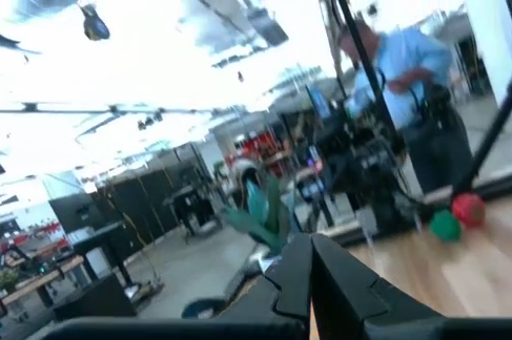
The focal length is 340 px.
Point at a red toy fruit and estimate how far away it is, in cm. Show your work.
Pixel: (467, 204)
Endpoints: (468, 193), (468, 227)
Size in the image = 227 - 193 = 34 px
True size ≈ 6.3 cm
Depth = focal length * true size / size in the image = 340 * 6.3 / 34 = 63.0 cm
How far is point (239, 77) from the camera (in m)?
4.554
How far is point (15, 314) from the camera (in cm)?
278.1
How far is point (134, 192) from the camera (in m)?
4.574
